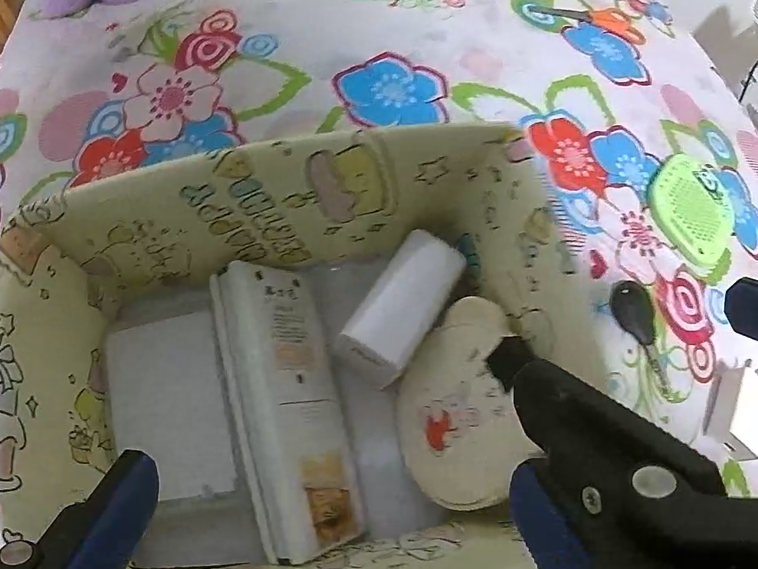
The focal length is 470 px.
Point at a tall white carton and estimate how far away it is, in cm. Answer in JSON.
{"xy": [285, 395], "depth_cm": 18.3}
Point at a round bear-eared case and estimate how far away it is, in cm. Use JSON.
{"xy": [455, 411], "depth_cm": 17.6}
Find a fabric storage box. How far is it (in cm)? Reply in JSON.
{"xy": [248, 175], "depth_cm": 15.5}
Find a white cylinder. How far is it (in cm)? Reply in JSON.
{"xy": [402, 319], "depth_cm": 17.7}
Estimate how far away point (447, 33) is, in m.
0.301
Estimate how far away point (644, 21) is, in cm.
33.0
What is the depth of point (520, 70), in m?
0.291
